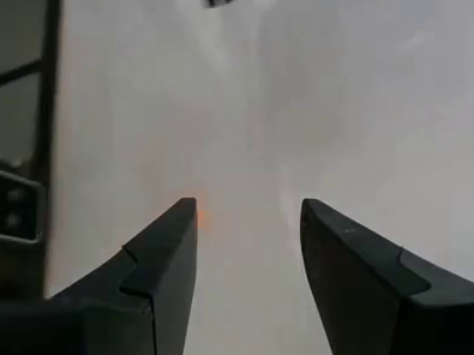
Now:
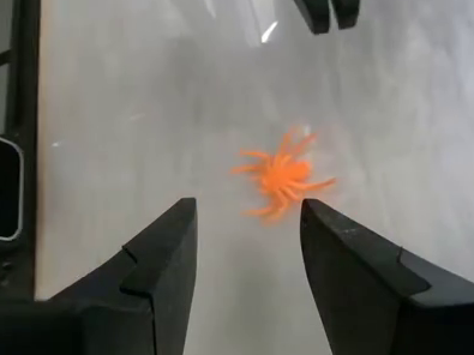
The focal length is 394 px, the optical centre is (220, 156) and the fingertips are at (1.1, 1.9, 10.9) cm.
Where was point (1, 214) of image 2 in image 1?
[29, 225]
